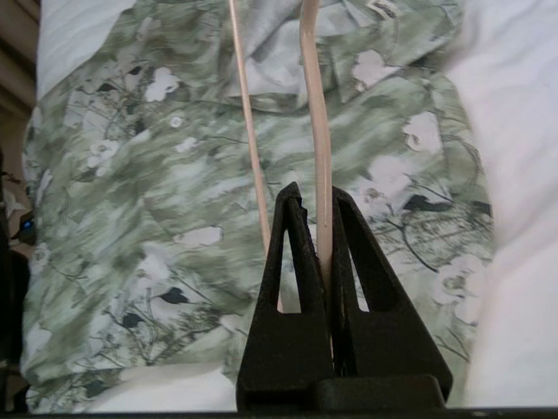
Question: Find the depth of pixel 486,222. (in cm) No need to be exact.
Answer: Around 25cm.

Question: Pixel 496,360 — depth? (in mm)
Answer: That's 226mm.

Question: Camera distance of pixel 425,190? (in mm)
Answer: About 278mm from the camera.

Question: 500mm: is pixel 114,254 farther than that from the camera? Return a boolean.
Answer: false

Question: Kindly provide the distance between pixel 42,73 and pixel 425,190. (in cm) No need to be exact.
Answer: ~60cm

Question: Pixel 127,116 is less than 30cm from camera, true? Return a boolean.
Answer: false

